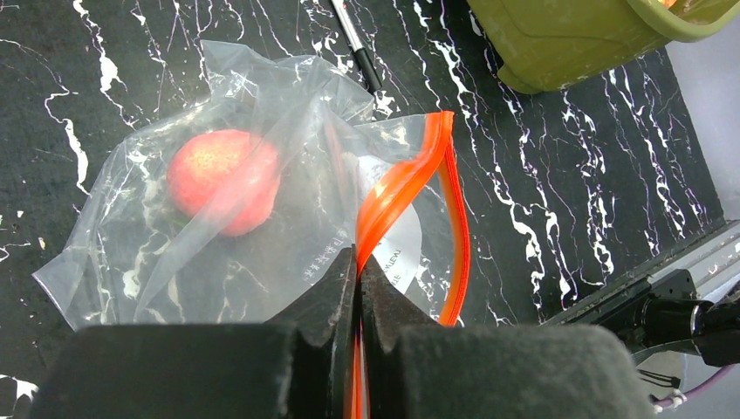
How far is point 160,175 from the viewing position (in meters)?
0.291

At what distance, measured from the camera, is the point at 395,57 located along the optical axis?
383 millimetres

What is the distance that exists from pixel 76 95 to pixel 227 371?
0.332 meters

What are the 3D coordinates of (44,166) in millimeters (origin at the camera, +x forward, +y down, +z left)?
(264, -33, 226)

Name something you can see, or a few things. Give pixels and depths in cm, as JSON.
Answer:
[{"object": "peach", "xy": [223, 181], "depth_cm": 30.1}, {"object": "thin black pen", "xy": [353, 39], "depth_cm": 36.0}, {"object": "orange zipper", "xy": [410, 174], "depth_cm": 13.7}, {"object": "bag", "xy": [200, 262], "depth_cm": 29.4}]

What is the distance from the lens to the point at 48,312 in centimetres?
25.5

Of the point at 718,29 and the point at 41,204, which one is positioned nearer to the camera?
the point at 41,204

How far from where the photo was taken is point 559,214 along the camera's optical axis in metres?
0.438

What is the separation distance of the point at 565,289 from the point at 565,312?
0.083ft

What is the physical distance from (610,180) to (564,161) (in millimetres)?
81

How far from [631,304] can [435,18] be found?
0.407 metres

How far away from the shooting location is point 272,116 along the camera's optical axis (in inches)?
12.95

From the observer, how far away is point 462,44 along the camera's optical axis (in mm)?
417

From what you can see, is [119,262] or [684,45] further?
[684,45]

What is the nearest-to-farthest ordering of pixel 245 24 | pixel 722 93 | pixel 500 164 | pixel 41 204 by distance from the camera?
pixel 41 204 < pixel 245 24 < pixel 500 164 < pixel 722 93

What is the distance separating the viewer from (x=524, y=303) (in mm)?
403

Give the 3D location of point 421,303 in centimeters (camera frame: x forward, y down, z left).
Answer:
(35.9, 8.6, -5.6)

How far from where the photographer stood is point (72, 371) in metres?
0.032
